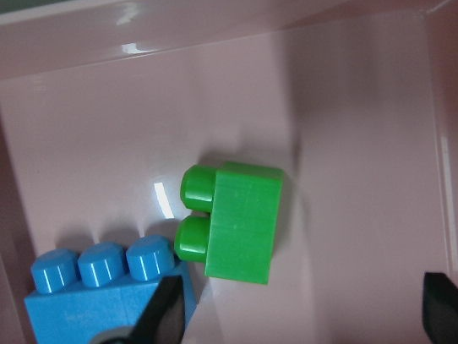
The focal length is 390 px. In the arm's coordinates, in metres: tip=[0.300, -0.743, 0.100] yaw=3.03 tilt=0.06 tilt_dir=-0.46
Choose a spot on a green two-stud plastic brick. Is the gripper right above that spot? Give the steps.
Green two-stud plastic brick: pixel (231, 240)
Where the gripper would land: (299, 220)
Error right in the image ~ -0.038 m
Error up in the image ~ -0.001 m
Image right, in the arm's axes = (cos(yaw), sin(yaw)) = (cos(3.03), sin(3.03)) = (-0.994, 0.111)
Image up, in the arm's axes = (-sin(yaw), cos(yaw)) = (-0.111, -0.994)
Move = error right * image right + error up * image up = -0.038 * (-0.994, 0.111) + (-0.001) * (-0.111, -0.994) = (0.038, -0.003) m
Goal = tip + move = (0.300, -0.743) + (0.038, -0.003) = (0.338, -0.746) m
Length of the move = sqrt(0.038**2 + (-0.003)**2) = 0.038 m
Lined up (within 0.02 m)? 0.038 >= 0.02, so no
